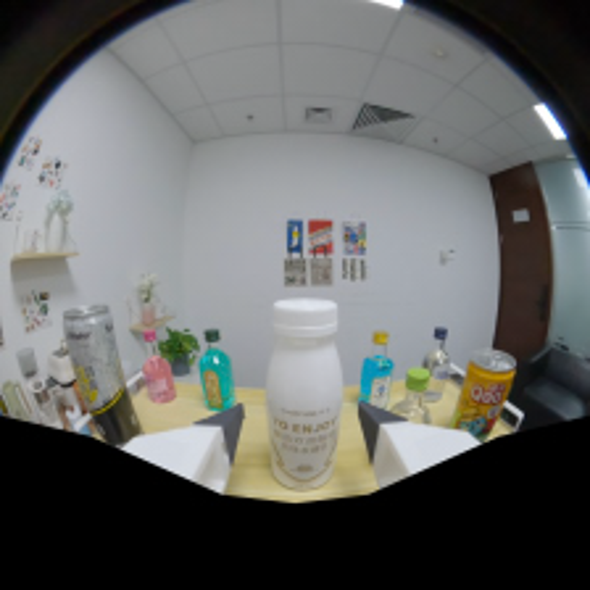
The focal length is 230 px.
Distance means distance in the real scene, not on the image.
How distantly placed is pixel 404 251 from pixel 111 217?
228.1 centimetres

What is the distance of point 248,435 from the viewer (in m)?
0.20

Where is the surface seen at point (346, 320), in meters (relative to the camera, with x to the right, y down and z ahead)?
(0.453, 0.208, 2.001)

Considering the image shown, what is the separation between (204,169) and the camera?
1.84m

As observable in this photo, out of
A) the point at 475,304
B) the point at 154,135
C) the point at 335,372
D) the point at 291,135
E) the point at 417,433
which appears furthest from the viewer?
the point at 475,304

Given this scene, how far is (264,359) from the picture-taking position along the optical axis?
2.04 m

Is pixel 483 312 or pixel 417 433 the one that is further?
pixel 483 312

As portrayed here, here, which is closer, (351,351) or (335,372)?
(335,372)

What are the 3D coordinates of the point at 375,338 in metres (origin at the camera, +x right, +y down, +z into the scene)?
(0.089, 0.047, 0.244)

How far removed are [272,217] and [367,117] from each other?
50.58 inches

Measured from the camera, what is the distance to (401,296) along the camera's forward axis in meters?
1.99

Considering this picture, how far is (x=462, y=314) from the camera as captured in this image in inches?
79.68

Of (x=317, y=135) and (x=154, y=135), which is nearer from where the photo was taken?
(x=154, y=135)

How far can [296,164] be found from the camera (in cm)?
185.1

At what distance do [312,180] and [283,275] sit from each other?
2.942 ft

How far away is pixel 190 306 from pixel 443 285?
2.48 m

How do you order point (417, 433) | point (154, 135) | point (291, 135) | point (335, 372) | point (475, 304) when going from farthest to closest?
point (475, 304), point (291, 135), point (154, 135), point (335, 372), point (417, 433)

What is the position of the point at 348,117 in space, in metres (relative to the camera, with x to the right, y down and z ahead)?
(0.471, -1.574, 1.507)

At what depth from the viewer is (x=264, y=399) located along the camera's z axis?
0.28 m

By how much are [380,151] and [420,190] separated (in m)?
0.56

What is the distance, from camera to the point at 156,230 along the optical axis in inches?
56.48

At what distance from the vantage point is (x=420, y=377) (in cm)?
13.5

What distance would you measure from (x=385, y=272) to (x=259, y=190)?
134.6 cm
